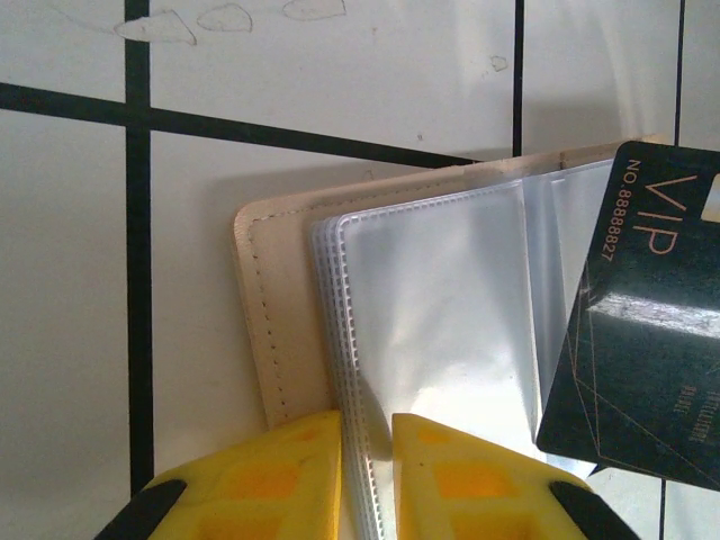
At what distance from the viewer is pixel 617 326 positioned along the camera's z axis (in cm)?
11.4

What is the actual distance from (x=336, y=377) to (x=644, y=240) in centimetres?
8.3

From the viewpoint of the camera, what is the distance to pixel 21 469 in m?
0.070

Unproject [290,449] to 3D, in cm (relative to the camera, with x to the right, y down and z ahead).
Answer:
(-1.1, 3.0, 7.4)

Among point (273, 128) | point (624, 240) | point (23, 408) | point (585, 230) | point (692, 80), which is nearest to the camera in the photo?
point (23, 408)

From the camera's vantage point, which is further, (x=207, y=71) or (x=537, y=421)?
(x=537, y=421)

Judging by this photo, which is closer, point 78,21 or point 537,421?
point 78,21

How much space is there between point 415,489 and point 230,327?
4.6 cm

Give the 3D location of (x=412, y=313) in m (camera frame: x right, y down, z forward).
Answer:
(0.012, 0.009, 0.102)

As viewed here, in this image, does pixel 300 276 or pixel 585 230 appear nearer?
pixel 300 276

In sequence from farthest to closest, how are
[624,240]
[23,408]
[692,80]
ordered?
[692,80]
[624,240]
[23,408]

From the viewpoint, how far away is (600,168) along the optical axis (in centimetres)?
14.2

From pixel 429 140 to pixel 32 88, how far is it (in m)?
0.081

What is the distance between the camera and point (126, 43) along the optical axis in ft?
0.246

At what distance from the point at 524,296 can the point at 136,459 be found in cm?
10.1

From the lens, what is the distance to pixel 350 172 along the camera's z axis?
0.327 ft

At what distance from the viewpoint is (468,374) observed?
0.369 feet

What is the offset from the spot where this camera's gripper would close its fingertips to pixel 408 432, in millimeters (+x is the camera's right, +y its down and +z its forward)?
(8, -5, -14)

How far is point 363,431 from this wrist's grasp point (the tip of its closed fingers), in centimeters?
0.3

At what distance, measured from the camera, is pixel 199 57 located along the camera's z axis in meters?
0.082

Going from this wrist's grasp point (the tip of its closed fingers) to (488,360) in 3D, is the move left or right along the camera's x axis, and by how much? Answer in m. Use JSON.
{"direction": "right", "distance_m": 0.033}

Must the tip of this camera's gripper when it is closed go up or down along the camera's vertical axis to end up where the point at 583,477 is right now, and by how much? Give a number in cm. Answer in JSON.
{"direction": "down", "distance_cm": 3.6}

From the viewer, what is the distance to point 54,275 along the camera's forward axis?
7.1 centimetres

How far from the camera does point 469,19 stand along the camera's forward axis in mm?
117

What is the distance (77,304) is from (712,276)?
0.135 metres

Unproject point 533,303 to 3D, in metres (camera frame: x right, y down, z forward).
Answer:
(0.050, 0.009, 0.126)

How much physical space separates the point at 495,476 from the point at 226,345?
53 mm
